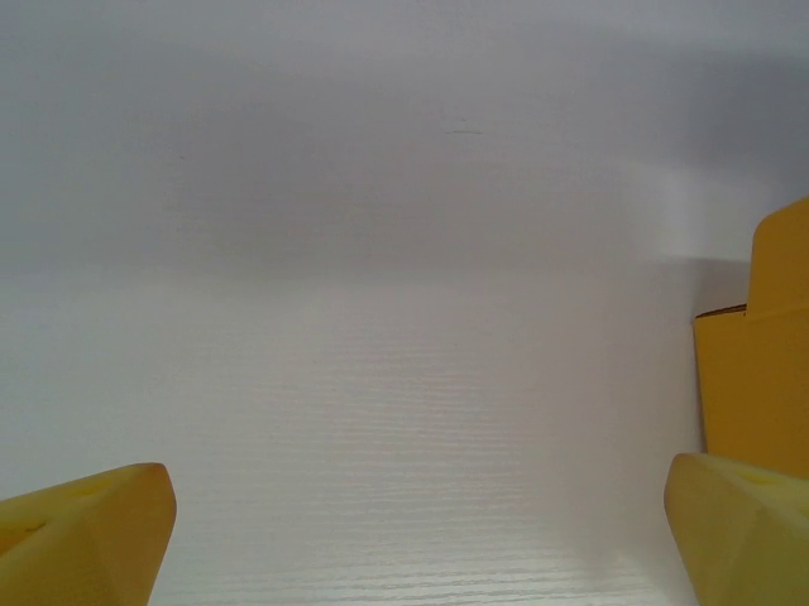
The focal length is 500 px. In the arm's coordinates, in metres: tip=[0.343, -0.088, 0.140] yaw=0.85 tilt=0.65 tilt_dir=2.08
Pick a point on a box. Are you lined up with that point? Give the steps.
Box: pixel (754, 344)
Spot straight below the gripper: (337, 426)
Gap right in the picture ≈ 0.167 m
Gap up in the picture ≈ 0.035 m
Picture right, in the arm's axes = (cos(yaw), sin(yaw)) = (cos(0.85), sin(0.85)) = (0.660, 0.751)
Picture up, in the arm's axes = (-sin(yaw), cos(yaw)) = (-0.751, 0.660)
Move = gap right * picture right + gap up * picture up = 0.167 * (0.660, 0.751) + 0.035 * (-0.751, 0.660) = (0.084, 0.149) m
New position = tip + move = (0.343, -0.088) + (0.084, 0.149) = (0.427, 0.061) m
Length of the move = sqrt(0.084^2 + 0.149^2) = 0.171 m
Lined up (within 0.02 m)? 0.171 >= 0.02, so no
